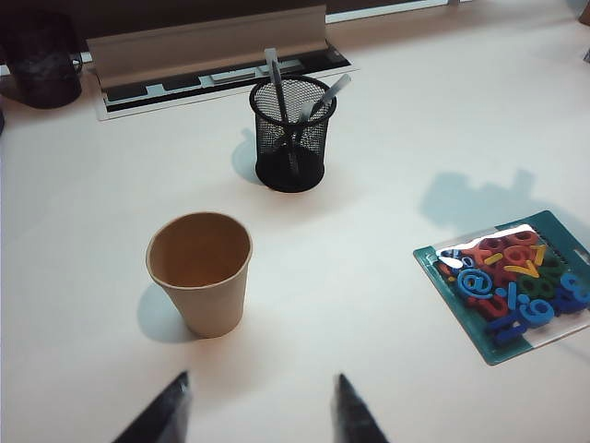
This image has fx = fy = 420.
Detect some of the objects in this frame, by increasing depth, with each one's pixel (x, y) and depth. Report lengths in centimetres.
brown paper cup: [201, 260]; 36.5 cm
pack of colorful magnets: [515, 288]; 39.8 cm
pen: [270, 53]; 44.1 cm
black mesh pen holder: [290, 155]; 44.2 cm
pen: [309, 109]; 47.3 cm
black mug: [44, 60]; 52.4 cm

